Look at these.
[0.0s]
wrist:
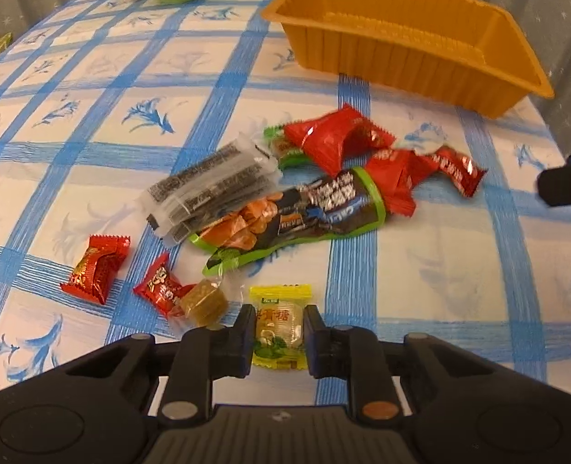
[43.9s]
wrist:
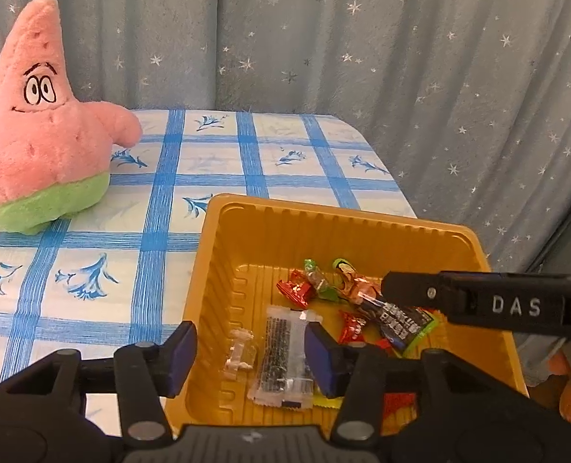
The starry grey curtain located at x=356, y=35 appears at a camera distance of 58.8 centimeters.
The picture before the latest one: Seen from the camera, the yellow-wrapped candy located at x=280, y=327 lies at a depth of 15.1 centimeters.
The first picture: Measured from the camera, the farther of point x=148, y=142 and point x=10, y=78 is point x=10, y=78.
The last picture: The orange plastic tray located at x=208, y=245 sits 27.7 centimeters from the camera.
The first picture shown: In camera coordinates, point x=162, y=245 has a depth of 20.3 centimeters.
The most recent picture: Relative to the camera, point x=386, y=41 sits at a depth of 59.2 centimeters.
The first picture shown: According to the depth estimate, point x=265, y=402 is 15.4 centimeters from the camera.
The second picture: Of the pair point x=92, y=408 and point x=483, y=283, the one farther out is point x=92, y=408.
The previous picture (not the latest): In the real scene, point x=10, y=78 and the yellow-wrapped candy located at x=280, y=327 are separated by 51.9 centimeters, point to point.
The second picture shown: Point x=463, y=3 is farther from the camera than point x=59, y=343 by 31.9 centimeters.
